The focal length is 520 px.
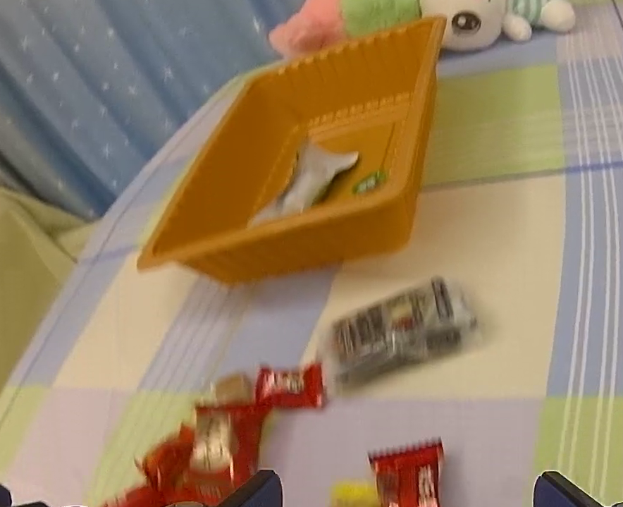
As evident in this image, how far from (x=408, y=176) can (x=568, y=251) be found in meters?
0.099

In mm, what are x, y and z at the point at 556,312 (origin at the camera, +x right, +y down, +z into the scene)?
(123, 27, 245)

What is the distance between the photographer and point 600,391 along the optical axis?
7.95 inches

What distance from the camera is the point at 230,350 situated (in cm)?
35.4

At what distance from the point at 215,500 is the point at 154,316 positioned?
224mm

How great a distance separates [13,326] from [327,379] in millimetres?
1284

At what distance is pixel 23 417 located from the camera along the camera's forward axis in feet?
1.494

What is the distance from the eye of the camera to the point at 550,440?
19.9 cm

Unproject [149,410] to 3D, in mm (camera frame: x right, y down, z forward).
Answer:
(-120, 107, 355)

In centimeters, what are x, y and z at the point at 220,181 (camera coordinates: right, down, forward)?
(-8.0, -6.4, 45.7)

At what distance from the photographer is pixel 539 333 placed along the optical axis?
0.794 ft

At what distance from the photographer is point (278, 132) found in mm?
536

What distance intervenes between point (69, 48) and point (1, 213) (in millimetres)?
490

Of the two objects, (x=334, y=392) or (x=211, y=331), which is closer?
(x=334, y=392)

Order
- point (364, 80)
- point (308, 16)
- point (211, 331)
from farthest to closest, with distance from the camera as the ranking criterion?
1. point (308, 16)
2. point (364, 80)
3. point (211, 331)

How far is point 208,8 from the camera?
2.844 feet

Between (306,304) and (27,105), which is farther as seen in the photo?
(27,105)

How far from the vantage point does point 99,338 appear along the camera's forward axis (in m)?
0.470

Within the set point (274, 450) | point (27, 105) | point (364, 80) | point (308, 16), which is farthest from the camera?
point (27, 105)

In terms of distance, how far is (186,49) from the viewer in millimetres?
958

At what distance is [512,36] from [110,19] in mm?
789

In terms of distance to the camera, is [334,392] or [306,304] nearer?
[334,392]

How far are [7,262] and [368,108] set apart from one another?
1175 millimetres
